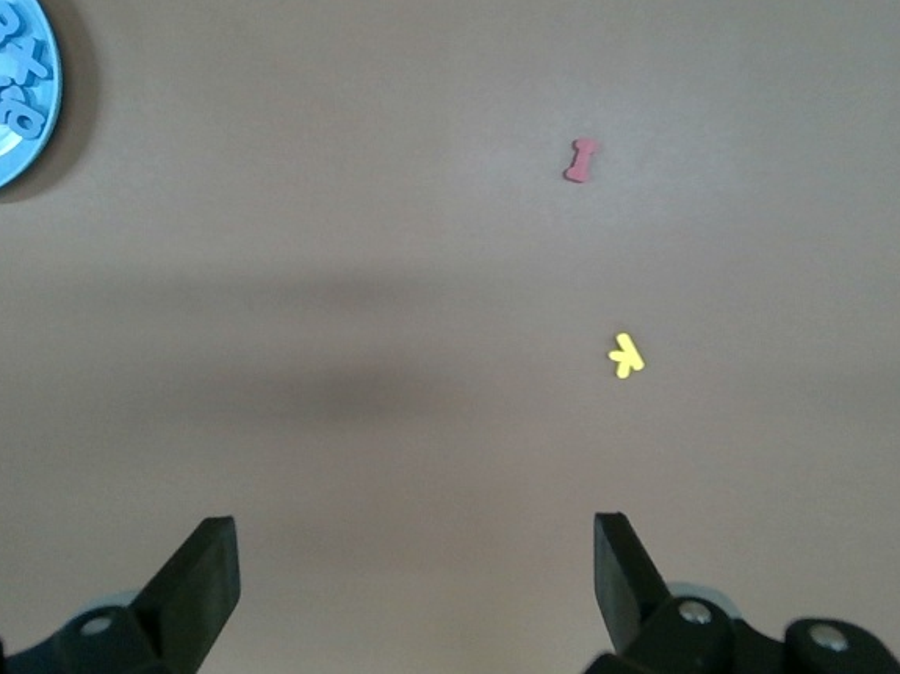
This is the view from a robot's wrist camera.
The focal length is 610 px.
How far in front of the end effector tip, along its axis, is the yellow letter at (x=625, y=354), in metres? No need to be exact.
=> 0.32
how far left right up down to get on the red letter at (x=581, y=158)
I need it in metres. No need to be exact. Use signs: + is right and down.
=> 0.11, -0.13
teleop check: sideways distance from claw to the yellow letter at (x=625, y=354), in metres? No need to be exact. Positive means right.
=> 0.15
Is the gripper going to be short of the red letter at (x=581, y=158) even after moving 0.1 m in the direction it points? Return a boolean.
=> true
